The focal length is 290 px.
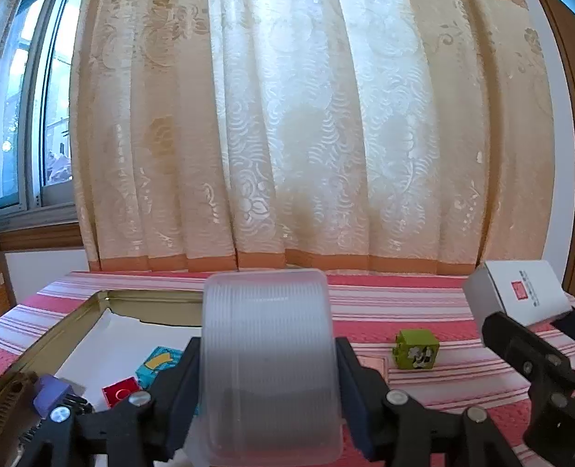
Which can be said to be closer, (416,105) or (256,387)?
(256,387)

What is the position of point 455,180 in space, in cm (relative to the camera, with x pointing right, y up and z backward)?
(33.1, 11.5, -48.2)

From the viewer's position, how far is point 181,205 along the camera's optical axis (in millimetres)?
481

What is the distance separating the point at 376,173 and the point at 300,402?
1.511 feet

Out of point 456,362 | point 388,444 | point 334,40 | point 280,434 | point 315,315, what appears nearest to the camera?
point 388,444

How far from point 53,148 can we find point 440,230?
1.050m

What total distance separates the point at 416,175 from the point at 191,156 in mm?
394

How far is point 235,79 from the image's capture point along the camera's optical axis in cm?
40.8

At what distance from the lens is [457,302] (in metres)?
0.396

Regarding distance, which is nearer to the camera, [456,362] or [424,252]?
[456,362]

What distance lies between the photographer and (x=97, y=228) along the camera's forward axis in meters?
0.488

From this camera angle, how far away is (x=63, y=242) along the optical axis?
0.543m

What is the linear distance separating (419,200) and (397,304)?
203 mm

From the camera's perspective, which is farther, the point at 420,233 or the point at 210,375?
the point at 420,233

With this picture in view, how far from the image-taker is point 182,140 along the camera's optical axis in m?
0.443

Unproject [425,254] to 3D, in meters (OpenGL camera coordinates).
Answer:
(0.274, -0.034, -0.513)

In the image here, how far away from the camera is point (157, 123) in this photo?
17.39 inches

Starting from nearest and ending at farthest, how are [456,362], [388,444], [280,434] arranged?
[388,444]
[280,434]
[456,362]

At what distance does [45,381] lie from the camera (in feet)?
0.502

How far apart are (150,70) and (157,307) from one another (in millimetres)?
419

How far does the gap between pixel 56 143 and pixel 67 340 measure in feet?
2.400

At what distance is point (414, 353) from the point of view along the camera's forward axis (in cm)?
24.3

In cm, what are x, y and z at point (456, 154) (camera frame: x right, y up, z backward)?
(33.1, 16.5, -46.9)
